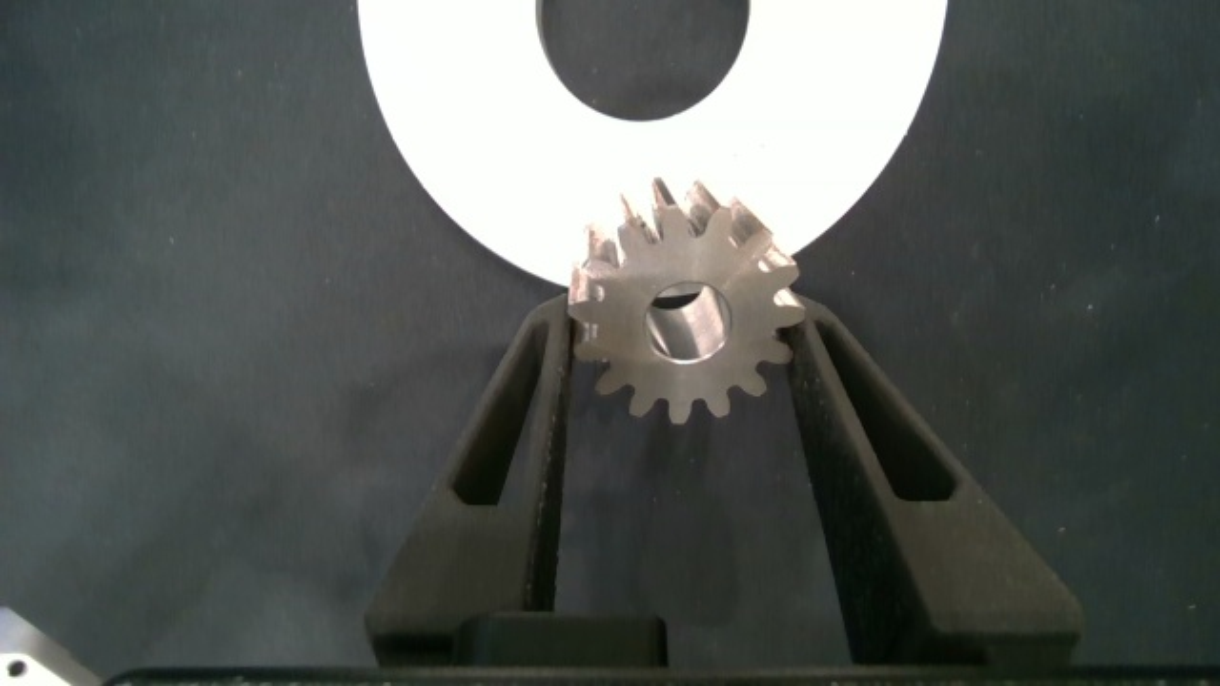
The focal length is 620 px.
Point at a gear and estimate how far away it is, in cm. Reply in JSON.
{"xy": [713, 273], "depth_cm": 10.3}
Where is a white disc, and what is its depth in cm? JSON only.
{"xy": [523, 161], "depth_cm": 15.4}
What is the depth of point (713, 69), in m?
0.149
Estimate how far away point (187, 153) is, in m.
0.170
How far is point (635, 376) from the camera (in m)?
0.112
